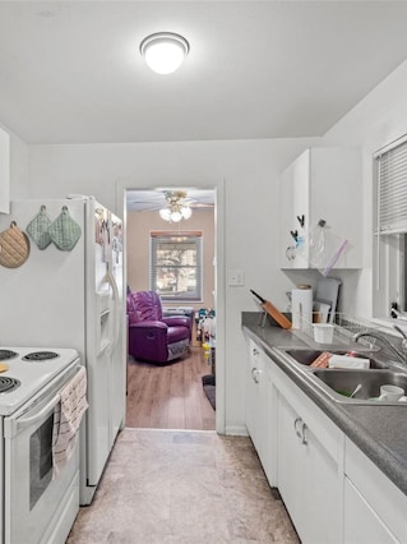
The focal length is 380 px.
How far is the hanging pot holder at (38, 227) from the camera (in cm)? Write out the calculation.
Opposite edges: (42, 204), (41, 250)
Physical span ~ 24.5 cm
Apparent span = sqrt((42 - 41)**2 + (250 - 204)**2) = 46 px
Depth = focal length * physical span / apparent span = 380 * 24.5 / 46 = 202.4 cm
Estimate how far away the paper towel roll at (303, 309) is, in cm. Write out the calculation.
Opposite edges: (301, 287), (301, 330)
Physical span ~ 30.0 cm
Apparent span = 330 - 287 = 43 px
Depth = focal length * physical span / apparent span = 380 * 30.0 / 43 = 265.1 cm
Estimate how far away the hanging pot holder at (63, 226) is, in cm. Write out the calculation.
Opposite edges: (65, 205), (65, 252)
Physical span ~ 24.8 cm
Apparent span = 252 - 205 = 47 px
Depth = focal length * physical span / apparent span = 380 * 24.8 / 47 = 200.5 cm
